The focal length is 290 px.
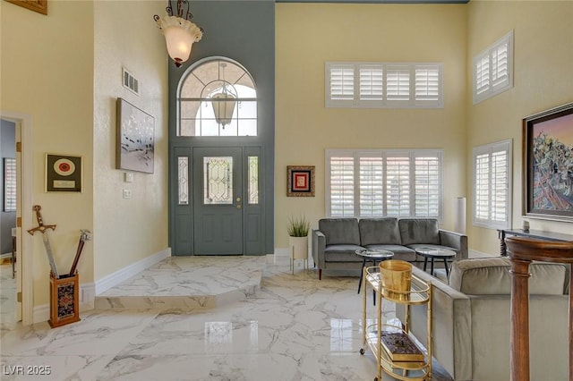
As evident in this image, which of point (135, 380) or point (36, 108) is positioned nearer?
point (135, 380)

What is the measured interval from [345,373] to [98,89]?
3984 mm

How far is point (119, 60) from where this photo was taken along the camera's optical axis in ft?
12.8

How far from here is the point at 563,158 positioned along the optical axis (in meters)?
3.88

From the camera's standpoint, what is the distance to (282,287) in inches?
166

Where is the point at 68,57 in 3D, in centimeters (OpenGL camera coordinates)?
(-244, 149, -323)

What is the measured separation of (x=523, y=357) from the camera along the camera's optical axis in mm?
995

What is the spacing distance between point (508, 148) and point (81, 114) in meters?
6.26

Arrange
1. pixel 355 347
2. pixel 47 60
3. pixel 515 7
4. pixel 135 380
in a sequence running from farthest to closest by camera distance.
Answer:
pixel 515 7
pixel 47 60
pixel 355 347
pixel 135 380

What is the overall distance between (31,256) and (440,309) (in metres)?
3.90

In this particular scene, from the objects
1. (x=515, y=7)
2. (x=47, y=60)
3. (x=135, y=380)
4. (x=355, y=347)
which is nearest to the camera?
(x=135, y=380)

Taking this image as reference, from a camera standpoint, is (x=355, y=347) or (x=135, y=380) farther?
(x=355, y=347)

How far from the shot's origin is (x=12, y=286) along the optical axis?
404 centimetres

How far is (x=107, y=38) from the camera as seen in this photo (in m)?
3.64

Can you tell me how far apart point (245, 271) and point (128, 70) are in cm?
343

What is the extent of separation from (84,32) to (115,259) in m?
2.78

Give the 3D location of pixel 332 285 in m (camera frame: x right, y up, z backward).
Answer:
(0.69, -1.42, -4.31)

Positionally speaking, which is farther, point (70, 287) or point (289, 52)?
point (289, 52)

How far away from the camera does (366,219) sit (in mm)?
5121

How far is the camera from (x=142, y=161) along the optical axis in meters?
4.47

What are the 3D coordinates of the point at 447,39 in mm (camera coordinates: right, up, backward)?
(3307, 3105, -5934)

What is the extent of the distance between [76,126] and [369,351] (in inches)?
152

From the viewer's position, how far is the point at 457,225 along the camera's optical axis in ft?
17.7
